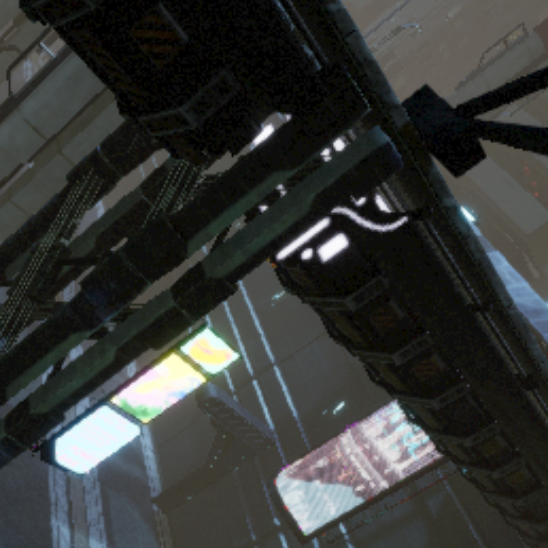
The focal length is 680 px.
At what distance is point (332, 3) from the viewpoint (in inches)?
208

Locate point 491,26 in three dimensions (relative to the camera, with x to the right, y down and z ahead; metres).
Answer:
(17.49, -19.88, 62.88)

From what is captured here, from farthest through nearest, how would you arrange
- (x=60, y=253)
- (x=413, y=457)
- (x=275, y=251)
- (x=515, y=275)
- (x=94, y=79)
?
(x=515, y=275), (x=413, y=457), (x=94, y=79), (x=60, y=253), (x=275, y=251)

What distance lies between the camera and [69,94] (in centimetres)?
1589

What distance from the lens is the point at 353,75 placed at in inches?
295

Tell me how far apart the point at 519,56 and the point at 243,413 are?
2036cm

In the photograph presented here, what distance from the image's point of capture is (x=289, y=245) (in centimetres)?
851

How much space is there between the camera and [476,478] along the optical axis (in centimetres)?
1284

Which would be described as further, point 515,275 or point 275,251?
point 515,275

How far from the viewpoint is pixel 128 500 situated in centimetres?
2155

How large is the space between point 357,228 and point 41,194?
1131cm

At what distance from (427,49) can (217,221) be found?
57.0 m

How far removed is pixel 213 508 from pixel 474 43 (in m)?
52.2

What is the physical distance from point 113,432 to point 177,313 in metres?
2.31

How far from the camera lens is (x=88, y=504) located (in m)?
19.5

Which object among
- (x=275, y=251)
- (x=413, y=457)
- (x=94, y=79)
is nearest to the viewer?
(x=275, y=251)

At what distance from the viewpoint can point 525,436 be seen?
1113cm

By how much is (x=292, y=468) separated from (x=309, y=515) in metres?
1.74

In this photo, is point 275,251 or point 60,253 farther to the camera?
point 60,253

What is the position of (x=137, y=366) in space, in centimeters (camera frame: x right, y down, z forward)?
(-613, 415, 2919)

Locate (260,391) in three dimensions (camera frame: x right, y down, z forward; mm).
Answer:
(-588, 4343, 24260)

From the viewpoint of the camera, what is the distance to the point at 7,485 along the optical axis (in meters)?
16.9
